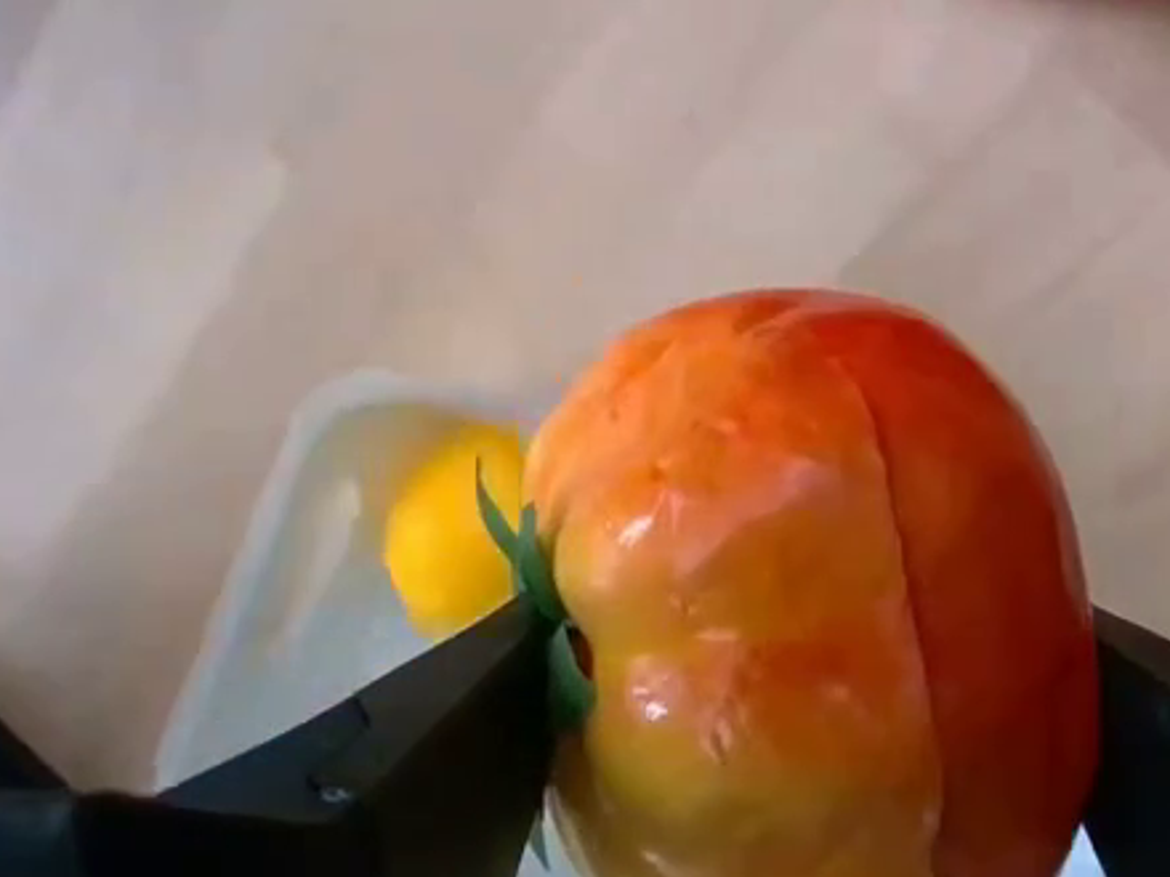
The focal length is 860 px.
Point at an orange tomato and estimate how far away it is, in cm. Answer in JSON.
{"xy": [828, 761], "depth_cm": 7.7}
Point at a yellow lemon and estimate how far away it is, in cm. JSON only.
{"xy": [450, 570], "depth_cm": 22.0}
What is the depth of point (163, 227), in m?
0.273
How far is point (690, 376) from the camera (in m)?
0.087
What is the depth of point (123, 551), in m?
0.303
